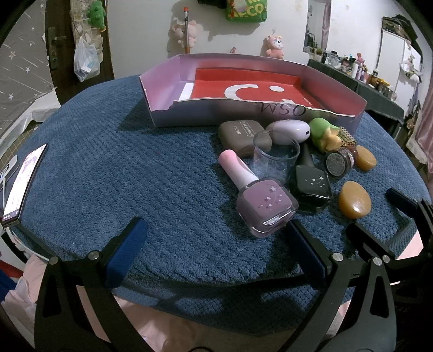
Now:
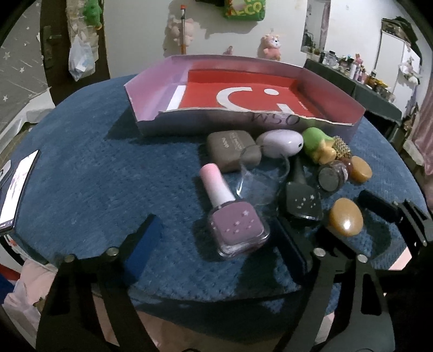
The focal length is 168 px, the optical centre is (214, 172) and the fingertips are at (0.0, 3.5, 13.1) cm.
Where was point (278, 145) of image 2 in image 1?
[287, 132]
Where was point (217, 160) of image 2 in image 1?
[231, 146]
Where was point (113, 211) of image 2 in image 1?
[127, 195]
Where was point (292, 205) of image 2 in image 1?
[303, 184]
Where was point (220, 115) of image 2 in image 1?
[231, 105]
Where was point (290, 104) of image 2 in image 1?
[295, 100]
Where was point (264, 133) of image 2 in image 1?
[273, 123]
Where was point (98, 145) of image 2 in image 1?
[109, 137]
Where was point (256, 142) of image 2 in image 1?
[266, 129]
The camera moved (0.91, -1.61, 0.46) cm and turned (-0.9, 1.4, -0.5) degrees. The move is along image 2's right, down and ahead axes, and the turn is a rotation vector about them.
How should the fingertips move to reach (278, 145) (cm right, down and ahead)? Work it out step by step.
Match in image 1: (287, 132)
Lens distortion: too large to triangulate
Depth ≈ 14.8 cm
Right of the camera ≈ 5.9 cm
Down from the camera ≈ -2.6 cm
From the fingertips = (right, down, depth) − fingertips = (5.9, -2.6, 14.8) − (0.0, 3.5, 13.1) = (5.9, -6.1, 1.7) cm
Between the fingers? no
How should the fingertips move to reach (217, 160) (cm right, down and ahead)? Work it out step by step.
Match in image 1: (231, 146)
Lens distortion: small
Without the rotation = (231, 146) rotated by (0.9, -1.4, 0.5) degrees = (227, 143)
Disparity in y = 143 − 160 = -17 px
Pixels from centre = 143 − 172 = -29 px
Depth = (focal length × move down − pixels from centre × move ahead) / disparity = (168 × (-1.61) − (-29) × 0.46) / (-17) = (-270.48 − (-13.34)) / (-17) = -257.14 / (-17) = 15.1 cm
Right of the camera = (x − centre x) × depth / focal length = (217 − 214) × 15.1 / 168 = 0.3 cm
Down from the camera = (y − centre y) × depth / focal length = (160 − 172) × 15.1 / 168 = -1.1 cm
From the fingertips = (right, down, depth) − fingertips = (0.3, -1.1, 15.1) − (0.0, 3.5, 13.1) = (0.3, -4.6, 2.0) cm
Between the fingers? no
